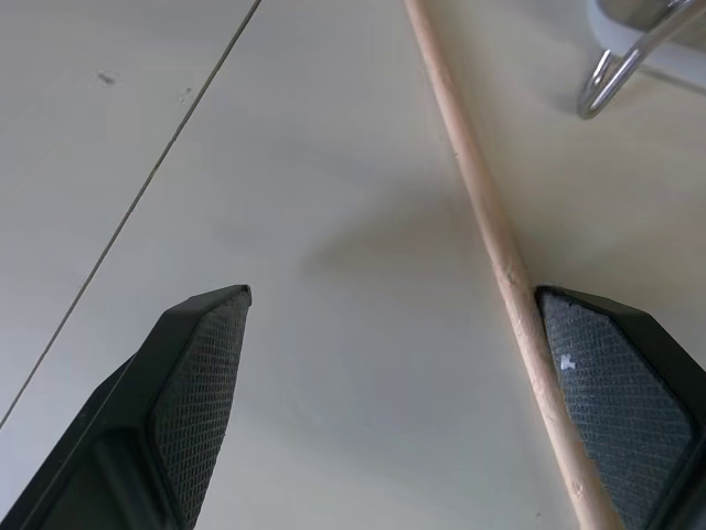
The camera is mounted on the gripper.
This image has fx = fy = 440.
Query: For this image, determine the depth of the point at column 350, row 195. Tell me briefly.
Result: It's about 11.1 cm away.
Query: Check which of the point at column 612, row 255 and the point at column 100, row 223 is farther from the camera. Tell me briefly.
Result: It's the point at column 100, row 223.
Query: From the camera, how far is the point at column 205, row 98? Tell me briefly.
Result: 12.7 cm.
